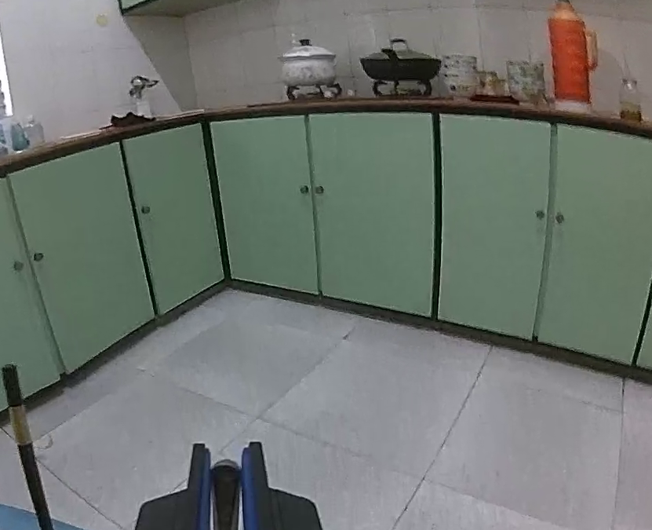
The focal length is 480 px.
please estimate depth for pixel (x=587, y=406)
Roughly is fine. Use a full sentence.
The range from the camera to pixel (x=587, y=406) is 1.3 m.
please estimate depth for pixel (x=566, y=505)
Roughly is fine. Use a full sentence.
The range from the camera to pixel (x=566, y=505) is 0.9 m.
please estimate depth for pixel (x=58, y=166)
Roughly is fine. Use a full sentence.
The range from the camera to pixel (x=58, y=166) is 1.3 m.
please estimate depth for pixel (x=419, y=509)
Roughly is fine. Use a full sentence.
The range from the camera to pixel (x=419, y=509) is 1.0 m.
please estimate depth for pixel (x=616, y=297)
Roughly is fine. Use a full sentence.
The range from the camera to pixel (x=616, y=297) is 1.3 m.
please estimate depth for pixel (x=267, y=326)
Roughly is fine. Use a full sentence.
The range from the camera to pixel (x=267, y=326) is 1.8 m.
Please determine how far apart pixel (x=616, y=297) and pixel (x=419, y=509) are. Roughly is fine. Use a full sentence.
The distance of pixel (x=616, y=297) from pixel (x=419, y=509) is about 0.9 m.
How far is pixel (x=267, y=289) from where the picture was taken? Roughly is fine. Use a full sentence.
In this image, the depth of pixel (x=267, y=289) is roughly 2.2 m.
